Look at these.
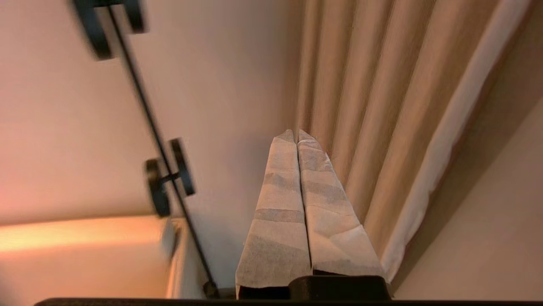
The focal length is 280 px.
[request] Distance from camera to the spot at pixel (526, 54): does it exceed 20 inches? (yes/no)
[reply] No.
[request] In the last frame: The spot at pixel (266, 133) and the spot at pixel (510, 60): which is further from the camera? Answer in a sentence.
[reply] The spot at pixel (266, 133) sits farther back.
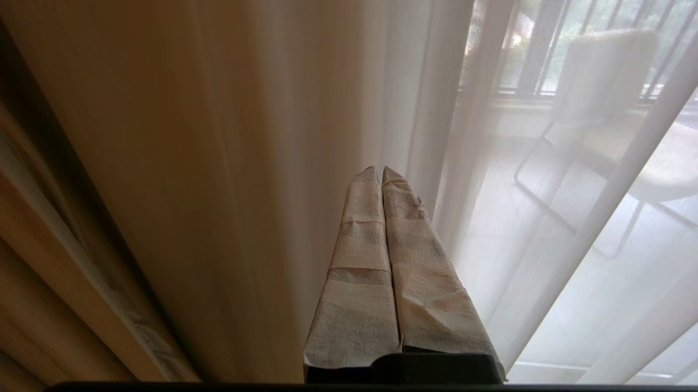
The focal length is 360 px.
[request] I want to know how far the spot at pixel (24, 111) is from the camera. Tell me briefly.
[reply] Roughly 14.7 inches.
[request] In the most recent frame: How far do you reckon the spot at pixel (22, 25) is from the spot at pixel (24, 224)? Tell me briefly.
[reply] Somewhere around 8.5 inches.
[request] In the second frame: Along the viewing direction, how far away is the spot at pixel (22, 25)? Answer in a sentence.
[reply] It's roughly 13.2 inches from the lens.
